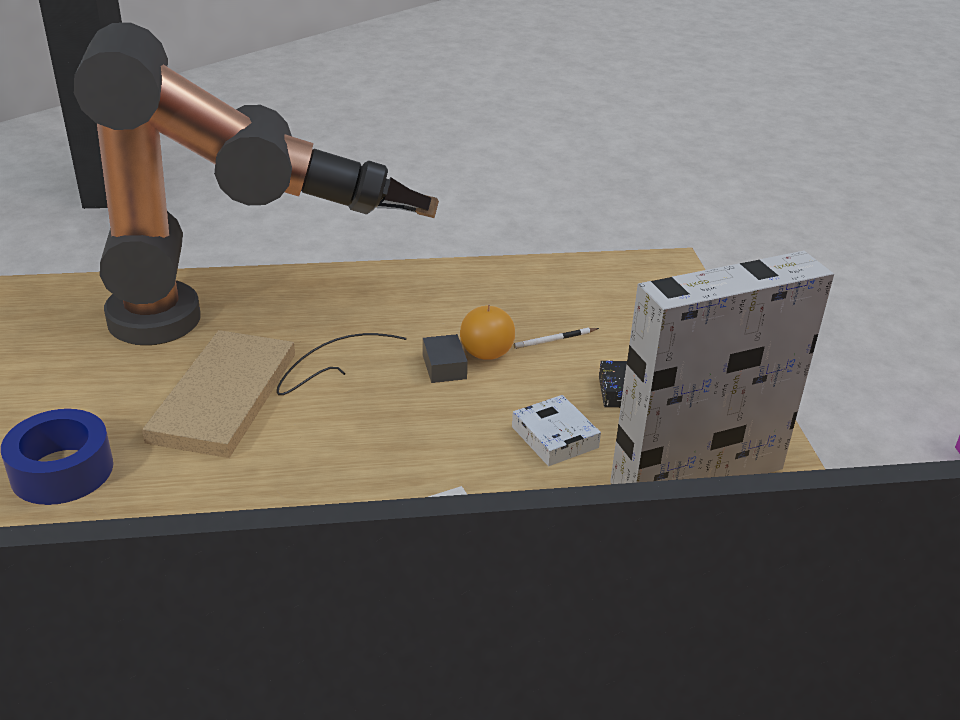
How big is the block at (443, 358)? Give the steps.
Real span ≈ 5.5 cm
Edges: (424, 360), (465, 356)
Apparent span = √((465 - 424)² + (360 - 356)²) = 41 px
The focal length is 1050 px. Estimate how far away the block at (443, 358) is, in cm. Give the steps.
Depth = focal length · real span / apparent span = 1050 · 5.5 / 41 = 140.9 cm
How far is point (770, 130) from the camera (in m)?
3.74
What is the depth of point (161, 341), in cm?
144.6
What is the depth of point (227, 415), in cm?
129.4
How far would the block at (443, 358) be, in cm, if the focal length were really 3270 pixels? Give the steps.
Depth = focal length · real span / apparent span = 3270 · 5.5 / 41 = 438.7 cm
